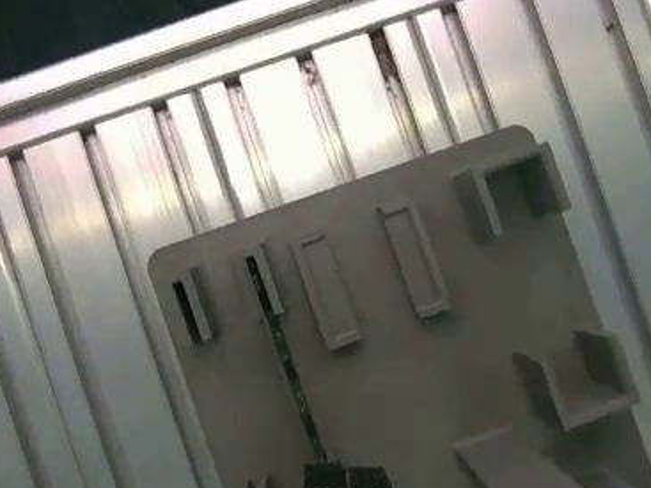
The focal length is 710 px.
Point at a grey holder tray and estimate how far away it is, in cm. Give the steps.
Location: (424, 300)
Edges: (223, 479), (616, 342)
Size in the image = sqrt((616 - 223)^2 + (479 - 342)^2) = 416 px
Real size ≈ 19.9 cm
Distance from the camera = focal length * real size / size in the image = 710 * 19.9 / 416 = 34.0 cm
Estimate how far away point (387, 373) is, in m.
0.35
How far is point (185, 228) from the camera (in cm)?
36.3
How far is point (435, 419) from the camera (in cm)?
35.1
